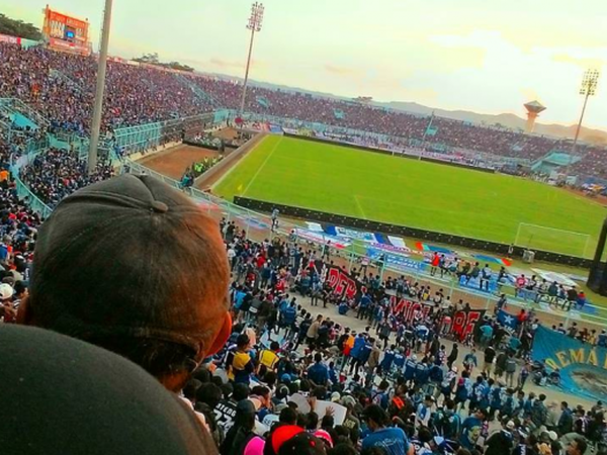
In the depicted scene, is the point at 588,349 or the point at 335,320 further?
the point at 335,320

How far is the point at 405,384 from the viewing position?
11810mm

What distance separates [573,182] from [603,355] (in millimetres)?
62076

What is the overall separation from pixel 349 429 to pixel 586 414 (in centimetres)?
827

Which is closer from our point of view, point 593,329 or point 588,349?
point 588,349

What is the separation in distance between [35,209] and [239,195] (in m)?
17.8

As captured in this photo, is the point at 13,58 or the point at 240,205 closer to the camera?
the point at 240,205

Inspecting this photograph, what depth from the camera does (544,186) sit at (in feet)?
218

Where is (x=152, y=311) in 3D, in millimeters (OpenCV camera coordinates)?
(-291, 163, 1206)

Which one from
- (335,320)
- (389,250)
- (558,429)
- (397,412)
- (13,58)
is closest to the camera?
(397,412)

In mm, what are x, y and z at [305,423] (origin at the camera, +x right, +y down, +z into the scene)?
(13, 1737, 5575)

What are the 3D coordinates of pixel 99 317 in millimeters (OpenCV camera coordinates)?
(-388, 172, 1191)

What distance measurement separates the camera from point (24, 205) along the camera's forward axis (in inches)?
571

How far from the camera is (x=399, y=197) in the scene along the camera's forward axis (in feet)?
139

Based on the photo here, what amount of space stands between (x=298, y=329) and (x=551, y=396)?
6.40 metres

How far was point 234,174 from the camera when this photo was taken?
133 ft

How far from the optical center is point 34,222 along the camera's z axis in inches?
508

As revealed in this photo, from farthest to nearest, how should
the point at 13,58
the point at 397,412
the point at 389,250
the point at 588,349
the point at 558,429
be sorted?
the point at 13,58 > the point at 389,250 > the point at 588,349 > the point at 558,429 > the point at 397,412

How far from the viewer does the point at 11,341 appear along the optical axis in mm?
768

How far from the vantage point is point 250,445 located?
4.21 m

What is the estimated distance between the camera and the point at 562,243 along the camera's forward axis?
35938 mm

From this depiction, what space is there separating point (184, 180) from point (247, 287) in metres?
16.5

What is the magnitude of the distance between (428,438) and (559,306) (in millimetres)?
17465
